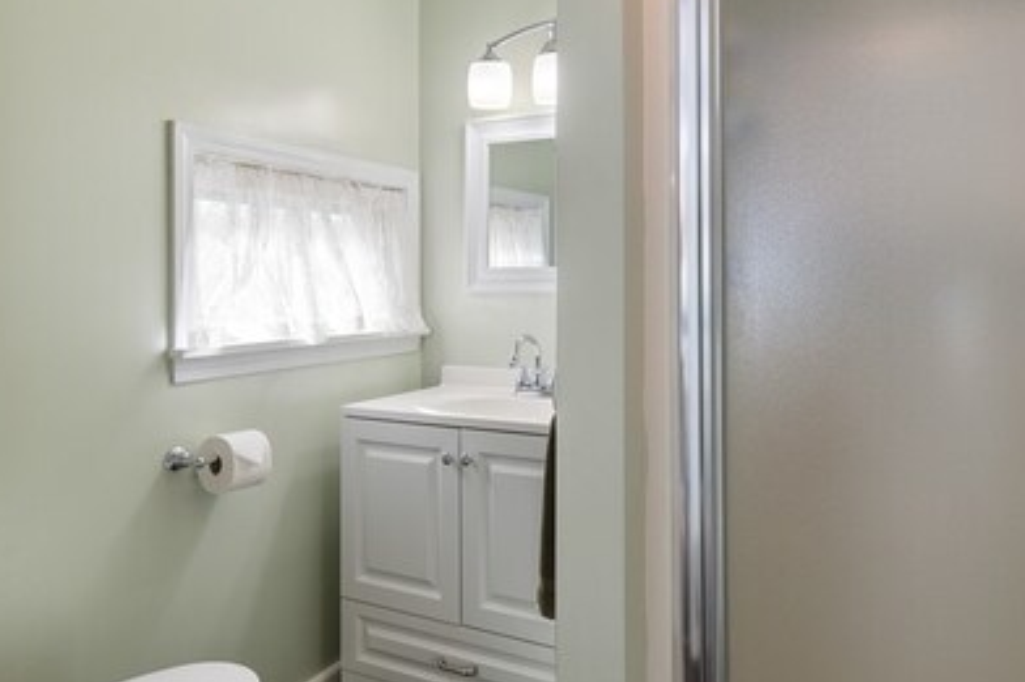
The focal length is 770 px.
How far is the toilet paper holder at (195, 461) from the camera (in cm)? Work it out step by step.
Opposite edges: (162, 459), (222, 463)
True span ≈ 14.2 cm
Apparent span = √((222 - 162)² + (463 - 459)²) = 60 px
Distance = focal length × true span / apparent span = 770 × 14.2 / 60 = 182.2 cm
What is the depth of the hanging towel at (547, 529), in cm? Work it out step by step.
Opposite edges: (552, 417), (549, 620)
True span ≈ 37.0 cm
Apparent span = √((552 - 549)² + (620 - 417)²) = 203 px
Distance = focal length × true span / apparent span = 770 × 37.0 / 203 = 140.3 cm
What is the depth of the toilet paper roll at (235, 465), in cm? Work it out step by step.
Opposite edges: (197, 470), (272, 469)
True span ≈ 17.8 cm
Apparent span = √((272 - 197)² + (470 - 469)²) = 75 px
Distance = focal length × true span / apparent span = 770 × 17.8 / 75 = 182.7 cm
